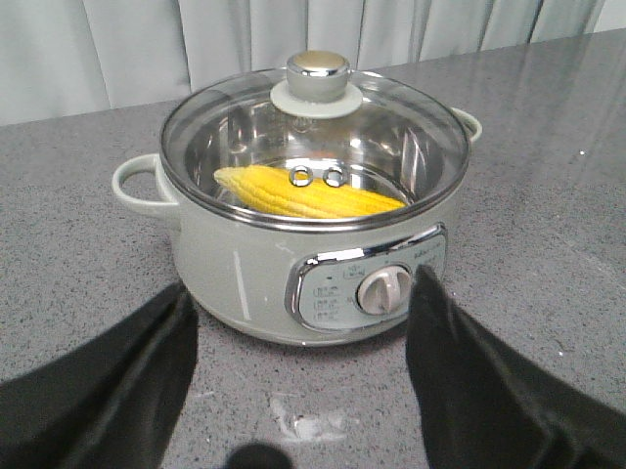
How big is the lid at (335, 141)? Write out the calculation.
Physical span ~ 23.0 cm
Endpoints: (161, 141), (469, 141)
Span in pixels = 469 - 161 = 308 px
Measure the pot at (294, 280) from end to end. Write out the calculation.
Physical span ~ 22.6 cm
Endpoints: (160, 136), (444, 261)
Span in pixels = sqrt((444 - 160)**2 + (261 - 136)**2) = 310 px
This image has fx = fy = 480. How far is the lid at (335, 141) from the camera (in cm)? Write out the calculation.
Distance from the camera = focal length * physical span / span in pixels = 480 * 23.0 / 308 = 35.8 cm
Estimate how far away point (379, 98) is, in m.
0.444
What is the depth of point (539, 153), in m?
0.618
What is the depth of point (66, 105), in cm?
66.5
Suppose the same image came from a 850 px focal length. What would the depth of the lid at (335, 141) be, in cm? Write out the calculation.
Distance from the camera = focal length * physical span / span in pixels = 850 * 23.0 / 308 = 63.5 cm
